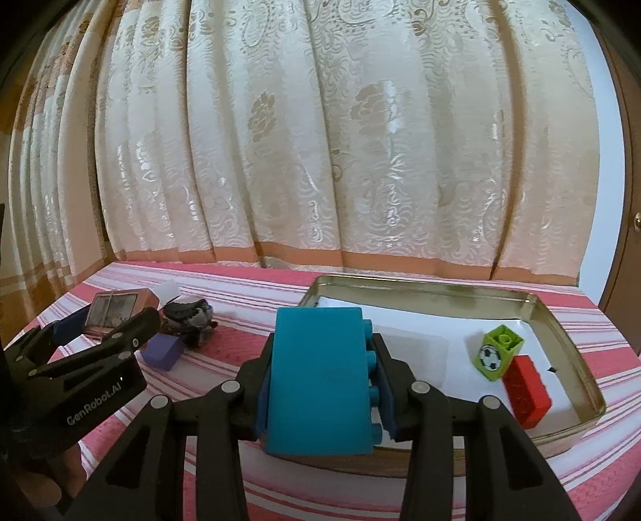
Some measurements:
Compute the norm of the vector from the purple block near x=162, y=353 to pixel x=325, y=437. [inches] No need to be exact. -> about 9 in
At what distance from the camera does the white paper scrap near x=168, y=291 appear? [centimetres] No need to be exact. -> about 27 cm
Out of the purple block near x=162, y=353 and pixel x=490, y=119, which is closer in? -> the purple block near x=162, y=353
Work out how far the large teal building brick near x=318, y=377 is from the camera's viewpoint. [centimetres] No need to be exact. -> about 9 cm
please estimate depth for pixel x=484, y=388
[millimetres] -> about 174 mm
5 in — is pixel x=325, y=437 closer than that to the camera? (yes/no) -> yes
